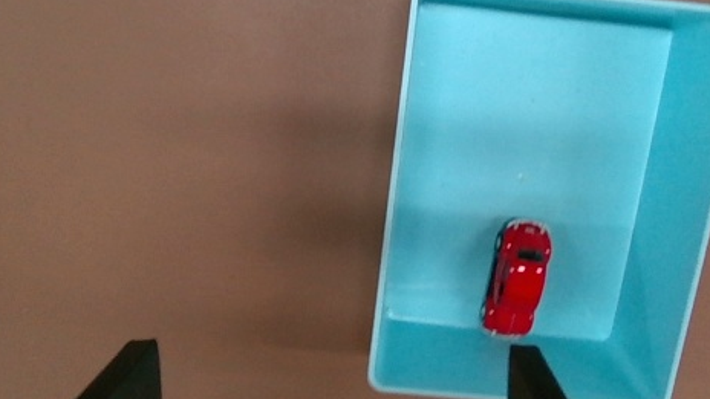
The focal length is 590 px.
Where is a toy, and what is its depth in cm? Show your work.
Location: (516, 274)
Edges: (506, 335), (530, 223)
Span in the image = sqrt((530 - 506)^2 + (335 - 223)^2) = 115 px
Physical span: about 10.1 cm
Depth = focal length * physical span / span in the image = 590 * 10.1 / 115 = 51.8 cm
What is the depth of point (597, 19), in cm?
50.0
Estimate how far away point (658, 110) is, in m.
0.517
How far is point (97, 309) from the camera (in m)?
0.560
